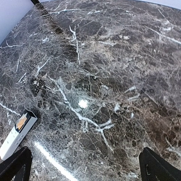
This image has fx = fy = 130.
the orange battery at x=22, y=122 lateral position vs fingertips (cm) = 14 to the left
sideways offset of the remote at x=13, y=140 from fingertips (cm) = 17 to the left
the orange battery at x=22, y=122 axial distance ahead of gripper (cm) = 14
